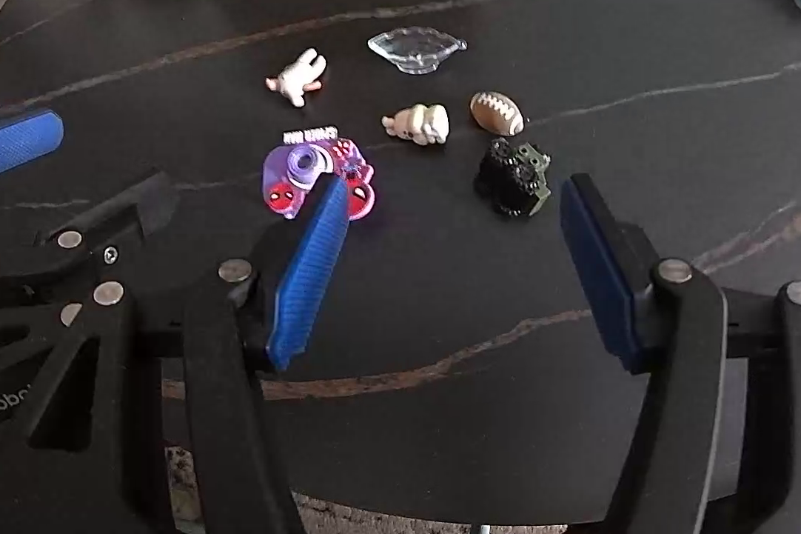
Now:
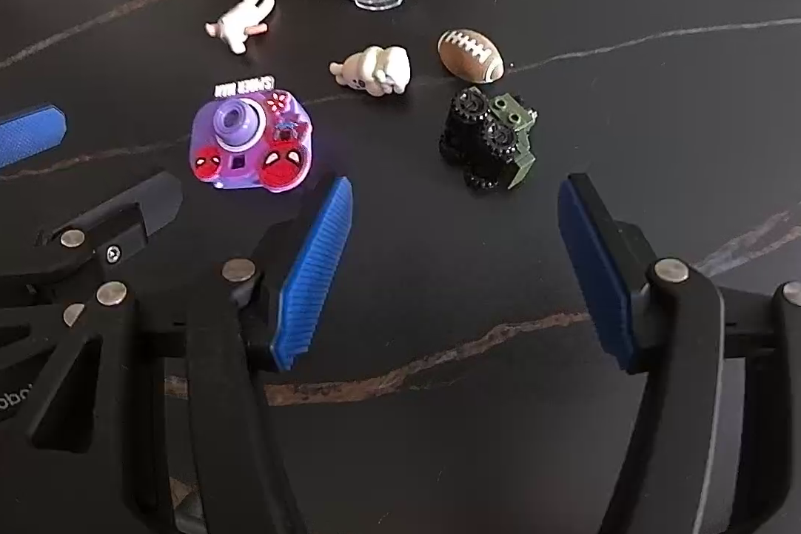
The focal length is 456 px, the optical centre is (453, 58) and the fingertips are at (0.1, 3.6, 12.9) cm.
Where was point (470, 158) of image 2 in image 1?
[500, 192]
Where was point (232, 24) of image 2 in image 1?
[291, 81]
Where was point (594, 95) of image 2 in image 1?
[593, 142]
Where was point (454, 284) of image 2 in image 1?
[488, 289]
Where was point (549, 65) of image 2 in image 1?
[558, 120]
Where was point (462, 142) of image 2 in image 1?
[495, 180]
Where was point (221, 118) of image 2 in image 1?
[295, 161]
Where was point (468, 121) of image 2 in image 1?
[501, 164]
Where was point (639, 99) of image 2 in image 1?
[629, 145]
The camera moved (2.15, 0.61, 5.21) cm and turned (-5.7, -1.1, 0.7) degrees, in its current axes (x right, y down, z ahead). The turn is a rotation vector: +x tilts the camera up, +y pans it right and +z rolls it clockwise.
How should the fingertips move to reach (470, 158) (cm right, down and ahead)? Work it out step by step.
In image 1: (500, 192)
Lens distortion: small
Corrected for the turn = (500, 192) rotated by (5.7, 1.1, -0.7) degrees = (509, 144)
Parallax in x = 509 - 470 = 39 px
Pixels from centre = 509 - 453 = 56 px
Depth = (focal length * move right - pixels from centre * move ahead) / parallax = (456 * 2.15 - 56 * 5.21) / 39 = (980.4 - 291.76) / 39 = 688.64 / 39 = 17.7 cm
Right of the camera = (x - centre x) * depth / focal length = (470 - 453) * 17.7 / 456 = 0.7 cm
Down from the camera = (y - centre y) * depth / focal length = (158 - 58) * 17.7 / 456 = 3.9 cm
Offset = (right, down, depth) - fingertips = (0.7, 3.9, 17.7) - (0.1, 3.6, 12.9) = (0.6, 0.3, 4.8) cm
Would closing now pinch that exact spot? no
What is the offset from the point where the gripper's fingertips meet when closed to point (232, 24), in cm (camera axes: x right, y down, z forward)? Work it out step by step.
In image 1: (291, 81)
Lens distortion: too large to triangulate
Depth by eye: about 21.8 cm
Right of the camera: about -11.6 cm
Down from the camera: about -1.8 cm
Offset = (right, down, depth) - fingertips = (-11.6, -1.8, 21.8) - (0.1, 3.6, 12.9) = (-11.7, -5.4, 8.9) cm
Would closing now pinch that exact spot? no
